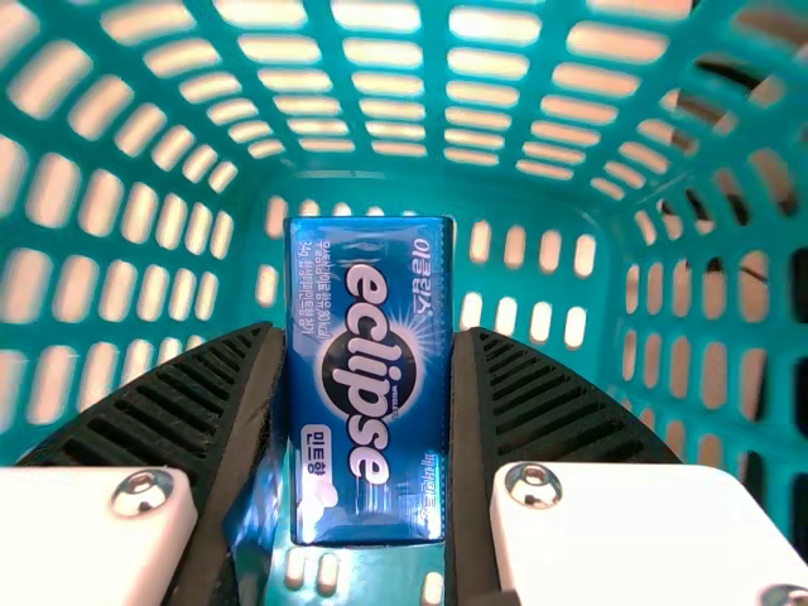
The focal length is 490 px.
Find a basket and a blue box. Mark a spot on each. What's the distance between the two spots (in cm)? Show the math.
Basket: pixel (610, 148), depth: about 19.2 cm
Blue box: pixel (369, 280), depth: about 11.1 cm
Offset in the image plane: about 10.4 cm
Depth offset = 19.2 - 11.1 = 8.1 cm
Straight-line distance = sqrt(offset in the image plane^2 + depth offset^2) = sqrt(10.4^2 + 8.1^2) = 13.2 cm
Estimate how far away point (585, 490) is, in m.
0.064
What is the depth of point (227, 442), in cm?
8.1
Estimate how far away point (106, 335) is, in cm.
18.5
